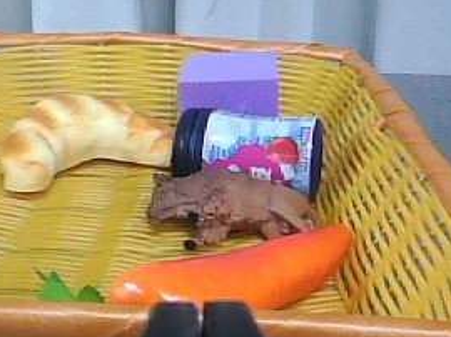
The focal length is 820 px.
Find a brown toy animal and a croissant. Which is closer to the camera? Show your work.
Brown toy animal: pixel (228, 201), depth ≈ 39.8 cm
Croissant: pixel (67, 130), depth ≈ 47.3 cm
Compare the depths: 39.8 < 47.3
Closer to the camera: brown toy animal
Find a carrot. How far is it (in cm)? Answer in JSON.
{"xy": [276, 272], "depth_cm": 32.5}
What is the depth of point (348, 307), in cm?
34.2
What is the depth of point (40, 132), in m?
0.461
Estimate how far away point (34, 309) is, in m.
0.211
